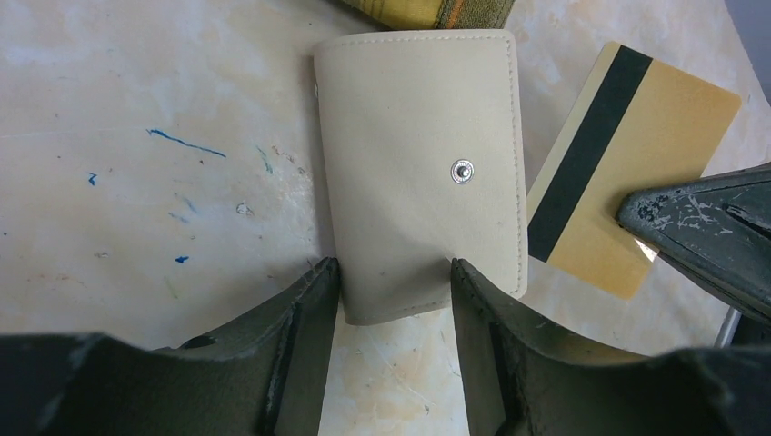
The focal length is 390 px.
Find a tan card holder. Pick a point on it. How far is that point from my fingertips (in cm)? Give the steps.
Where the fingertips would meet: pixel (391, 269), depth ≈ 14.9 cm
Tan card holder: pixel (418, 88), depth ≈ 14.7 cm
Ahead = object depth - fingertip depth = 14.7 - 14.9 = -0.2 cm
Right of the fingertips ≈ 1.0 cm
Down from the fingertips ≈ -6.8 cm
Straight-line distance = sqrt(ahead^2 + right^2 + down^2) = sqrt((-0.2)^2 + 1.0^2 + (-6.8)^2) = 6.9 cm
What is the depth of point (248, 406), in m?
0.061
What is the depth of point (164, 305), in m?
0.125
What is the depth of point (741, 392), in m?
0.030
